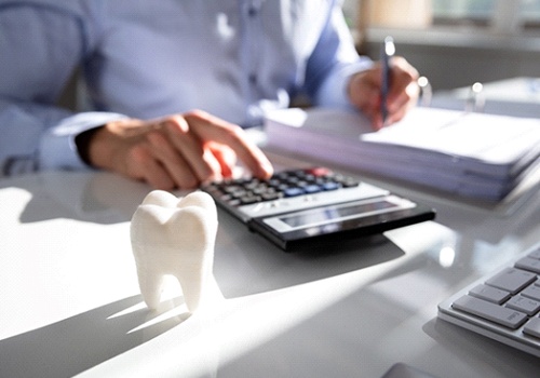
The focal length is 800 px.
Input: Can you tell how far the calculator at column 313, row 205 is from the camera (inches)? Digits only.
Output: 24.3
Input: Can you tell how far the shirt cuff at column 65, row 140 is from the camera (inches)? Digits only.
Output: 31.1
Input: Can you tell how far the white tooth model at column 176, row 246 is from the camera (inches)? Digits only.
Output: 19.1
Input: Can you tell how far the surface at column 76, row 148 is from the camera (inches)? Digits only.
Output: 31.2
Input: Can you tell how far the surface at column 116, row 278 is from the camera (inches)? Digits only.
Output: 21.1
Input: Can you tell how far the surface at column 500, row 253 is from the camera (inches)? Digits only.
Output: 23.2
